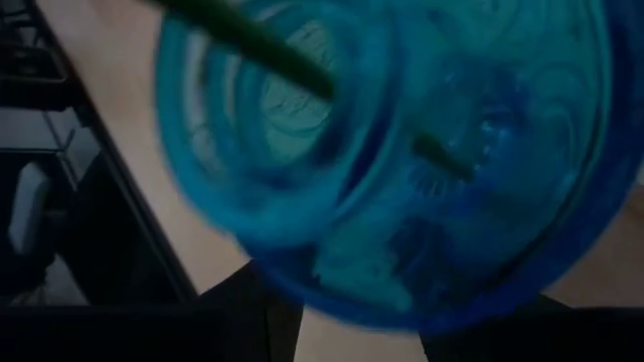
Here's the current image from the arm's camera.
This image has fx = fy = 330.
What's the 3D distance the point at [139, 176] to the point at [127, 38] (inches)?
3.9
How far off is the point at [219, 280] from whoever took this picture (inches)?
7.7
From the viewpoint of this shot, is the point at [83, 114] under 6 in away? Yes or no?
no
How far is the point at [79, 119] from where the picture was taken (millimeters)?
263
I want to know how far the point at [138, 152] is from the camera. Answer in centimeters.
23.5
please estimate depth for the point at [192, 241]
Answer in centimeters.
20.9
